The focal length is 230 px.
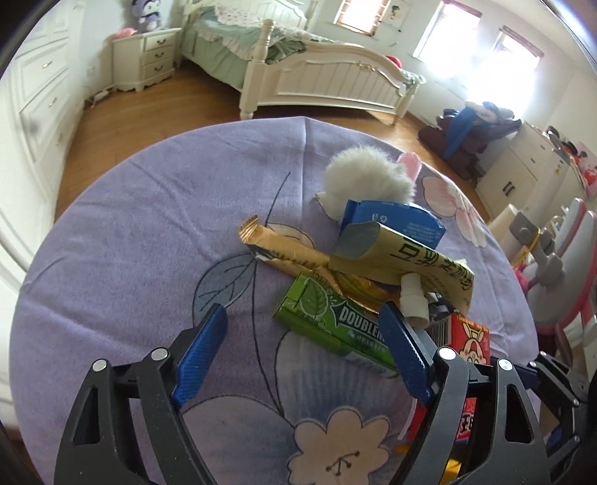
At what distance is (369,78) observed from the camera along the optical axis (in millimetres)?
1411

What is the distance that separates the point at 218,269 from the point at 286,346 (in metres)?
0.059

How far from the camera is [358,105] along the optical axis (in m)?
1.632

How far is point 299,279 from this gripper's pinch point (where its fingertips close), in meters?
0.020

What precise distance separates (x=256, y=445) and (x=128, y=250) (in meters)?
0.132

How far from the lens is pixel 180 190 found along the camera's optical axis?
149 mm

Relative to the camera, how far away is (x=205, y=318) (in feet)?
0.322

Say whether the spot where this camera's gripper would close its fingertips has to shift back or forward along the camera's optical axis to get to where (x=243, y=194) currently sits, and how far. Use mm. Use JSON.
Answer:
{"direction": "forward", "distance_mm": 37}

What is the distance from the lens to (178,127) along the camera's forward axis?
42.93 inches

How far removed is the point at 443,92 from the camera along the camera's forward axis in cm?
210.2

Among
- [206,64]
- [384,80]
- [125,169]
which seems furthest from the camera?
[384,80]

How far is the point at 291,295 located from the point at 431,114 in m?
3.463

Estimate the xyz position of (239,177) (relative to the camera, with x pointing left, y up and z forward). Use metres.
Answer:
(0.048, 0.058, 0.175)

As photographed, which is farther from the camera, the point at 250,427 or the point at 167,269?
the point at 167,269

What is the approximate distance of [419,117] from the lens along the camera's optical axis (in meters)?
2.568

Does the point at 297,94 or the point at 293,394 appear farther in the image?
the point at 297,94

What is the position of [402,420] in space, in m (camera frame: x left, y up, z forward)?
(-0.065, -0.108, 0.105)

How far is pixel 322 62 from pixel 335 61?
0.353ft

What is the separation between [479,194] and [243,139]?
2650 millimetres

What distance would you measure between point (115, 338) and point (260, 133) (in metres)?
0.216

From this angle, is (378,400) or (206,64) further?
(206,64)

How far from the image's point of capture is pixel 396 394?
0.115 metres

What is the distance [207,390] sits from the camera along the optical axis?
0.092 metres

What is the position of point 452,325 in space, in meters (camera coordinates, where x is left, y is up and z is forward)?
(-0.099, -0.049, 0.121)

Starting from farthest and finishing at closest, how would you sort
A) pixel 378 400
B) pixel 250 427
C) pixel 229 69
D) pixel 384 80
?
pixel 384 80 > pixel 229 69 > pixel 378 400 > pixel 250 427

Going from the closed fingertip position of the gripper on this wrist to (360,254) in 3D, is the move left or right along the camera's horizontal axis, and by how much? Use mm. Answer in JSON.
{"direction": "right", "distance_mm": 30}

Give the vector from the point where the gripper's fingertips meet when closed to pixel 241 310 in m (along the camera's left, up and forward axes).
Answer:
(0.032, 0.001, -0.008)
